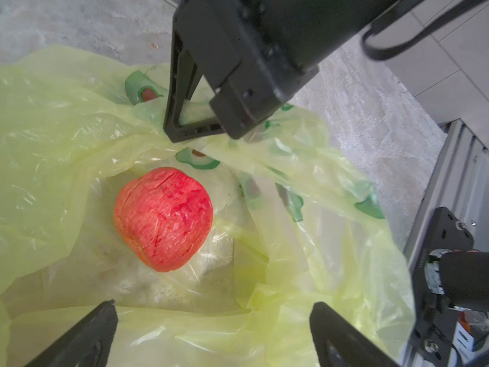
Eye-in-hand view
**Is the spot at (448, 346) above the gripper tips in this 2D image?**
no

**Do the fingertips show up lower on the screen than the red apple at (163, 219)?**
yes

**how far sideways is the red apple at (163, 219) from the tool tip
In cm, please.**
3.3 centimeters to the left

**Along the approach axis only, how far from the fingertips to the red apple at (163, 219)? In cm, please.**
4.9 centimeters

